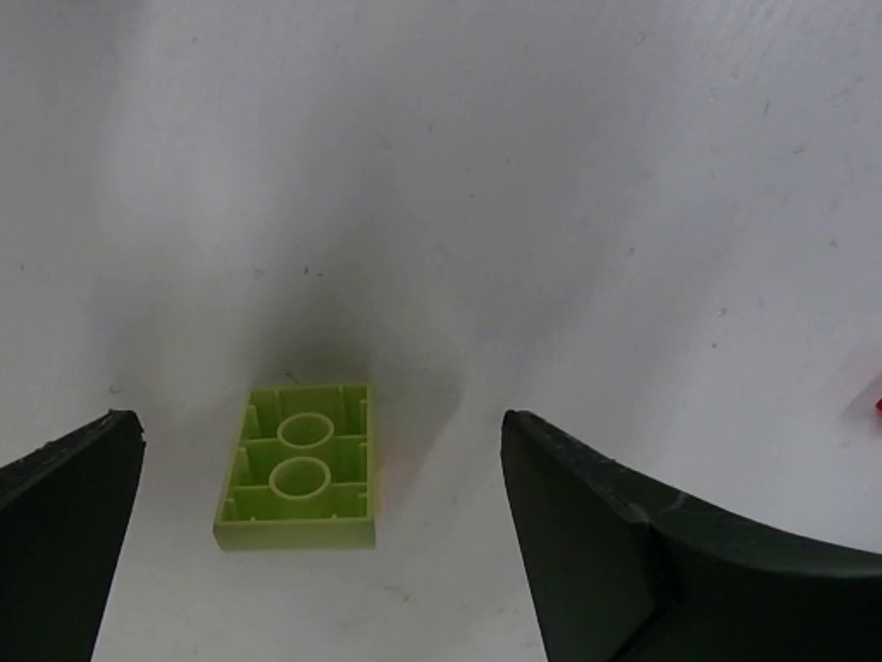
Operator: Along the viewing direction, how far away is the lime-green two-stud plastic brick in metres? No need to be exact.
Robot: 0.15
